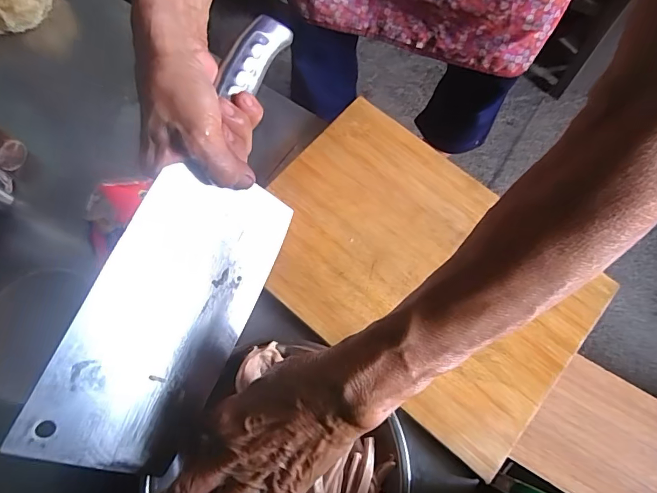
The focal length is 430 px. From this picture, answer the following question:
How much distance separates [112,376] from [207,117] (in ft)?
0.58

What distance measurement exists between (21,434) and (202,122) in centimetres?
20.8

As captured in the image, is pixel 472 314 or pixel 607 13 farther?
pixel 607 13

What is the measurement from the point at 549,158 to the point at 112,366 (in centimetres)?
28.4

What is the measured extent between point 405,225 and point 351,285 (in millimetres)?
83

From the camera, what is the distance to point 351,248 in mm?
421

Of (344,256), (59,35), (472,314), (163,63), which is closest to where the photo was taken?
(472,314)

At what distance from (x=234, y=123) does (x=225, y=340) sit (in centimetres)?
15.7

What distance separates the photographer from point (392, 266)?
414 mm

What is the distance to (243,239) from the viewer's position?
0.33 meters

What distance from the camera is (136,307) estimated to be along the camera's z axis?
28.2 cm

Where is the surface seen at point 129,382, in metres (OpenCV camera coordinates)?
(-0.130, 0.089, 0.280)

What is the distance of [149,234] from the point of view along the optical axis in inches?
11.17

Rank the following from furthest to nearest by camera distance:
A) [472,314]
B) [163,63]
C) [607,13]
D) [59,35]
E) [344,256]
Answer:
1. [607,13]
2. [59,35]
3. [344,256]
4. [163,63]
5. [472,314]

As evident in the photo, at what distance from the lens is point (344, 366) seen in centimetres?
23.8

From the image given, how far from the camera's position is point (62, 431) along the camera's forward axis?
0.843 feet

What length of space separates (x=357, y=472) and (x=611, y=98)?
31.0 cm

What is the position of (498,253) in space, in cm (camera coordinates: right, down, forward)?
(8.3, 0.3, 20.6)

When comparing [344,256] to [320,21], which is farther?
[320,21]

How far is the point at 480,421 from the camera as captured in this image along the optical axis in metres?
0.37

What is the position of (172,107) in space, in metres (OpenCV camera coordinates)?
(-0.095, -0.085, 0.264)

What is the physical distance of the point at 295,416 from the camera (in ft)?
0.81

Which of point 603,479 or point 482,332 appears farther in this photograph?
point 603,479
